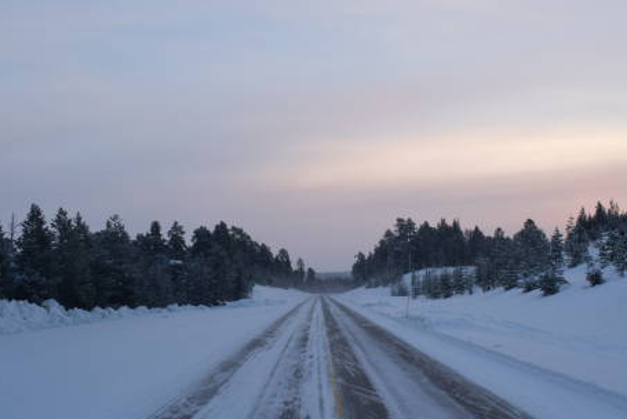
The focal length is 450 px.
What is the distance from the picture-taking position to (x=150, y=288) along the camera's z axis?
4090 centimetres

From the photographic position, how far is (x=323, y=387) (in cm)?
911

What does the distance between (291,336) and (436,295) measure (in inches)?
1921

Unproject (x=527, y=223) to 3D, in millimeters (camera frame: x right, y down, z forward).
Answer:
(25875, 1764, 52826)

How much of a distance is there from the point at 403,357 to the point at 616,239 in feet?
71.5

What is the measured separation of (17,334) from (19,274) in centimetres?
1357

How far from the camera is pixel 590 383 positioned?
9.00 meters

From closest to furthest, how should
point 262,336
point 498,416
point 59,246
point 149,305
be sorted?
point 498,416, point 262,336, point 59,246, point 149,305

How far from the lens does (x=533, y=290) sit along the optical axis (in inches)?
1301

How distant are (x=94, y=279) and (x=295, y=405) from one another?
3149 cm

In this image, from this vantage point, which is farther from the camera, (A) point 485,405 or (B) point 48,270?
(B) point 48,270

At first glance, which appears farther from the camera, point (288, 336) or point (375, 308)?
point (375, 308)

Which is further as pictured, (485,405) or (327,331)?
(327,331)

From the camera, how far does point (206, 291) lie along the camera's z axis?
4908 cm

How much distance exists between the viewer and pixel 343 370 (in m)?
11.2

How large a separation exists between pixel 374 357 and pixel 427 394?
4804 mm

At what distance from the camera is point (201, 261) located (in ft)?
171

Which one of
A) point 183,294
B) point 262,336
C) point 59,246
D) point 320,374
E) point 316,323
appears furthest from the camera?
point 183,294

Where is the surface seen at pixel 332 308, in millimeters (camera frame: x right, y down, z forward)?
(1973, 9994, 44598)

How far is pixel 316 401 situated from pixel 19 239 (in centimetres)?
2830

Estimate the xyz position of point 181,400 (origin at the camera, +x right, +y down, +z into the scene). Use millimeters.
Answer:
(-2436, 3527, 8167)

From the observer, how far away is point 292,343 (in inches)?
639

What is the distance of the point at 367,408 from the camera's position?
7.60m
